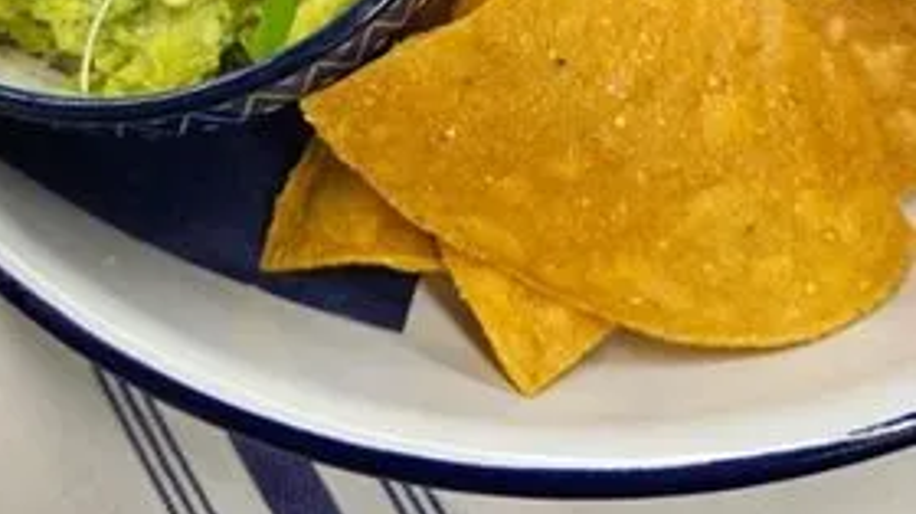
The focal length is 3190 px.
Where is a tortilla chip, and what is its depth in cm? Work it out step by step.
Pixel: (639, 139)
Edge pixels: (318, 93), (901, 217)
Span in the image = √((901 − 318)² + (217 − 93)²) = 596 px
Physical span ≈ 9.0 cm
Distance = focal length × physical span / span in the image = 3190 × 9.0 / 596 = 48.2 cm
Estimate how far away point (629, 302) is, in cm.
47.9
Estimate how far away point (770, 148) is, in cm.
47.8
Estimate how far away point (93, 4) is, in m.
0.487
